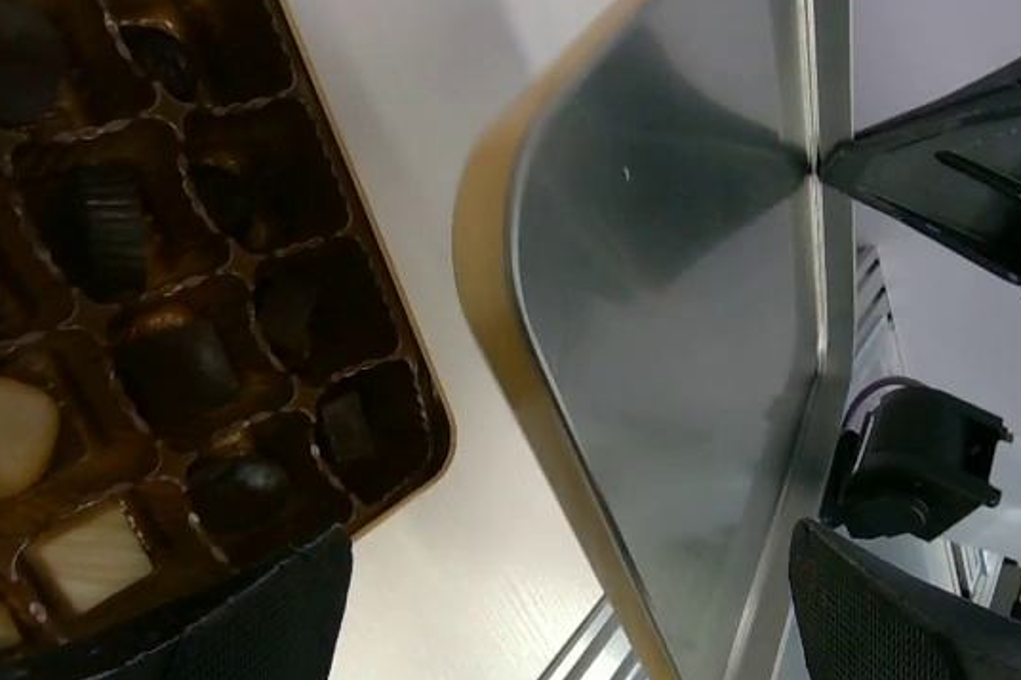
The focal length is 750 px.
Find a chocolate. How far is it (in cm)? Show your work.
Pixel: (240, 492)
Endpoints: (192, 499), (290, 487)
Apparent size = √((290 - 192)² + (499 - 487)²) = 99 px
True size ≈ 2.9 cm
Distance from the camera = focal length · true size / apparent size = 750 · 2.9 / 99 = 22.0 cm
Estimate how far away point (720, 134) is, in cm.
19.4
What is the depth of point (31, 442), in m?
0.201
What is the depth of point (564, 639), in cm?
39.9
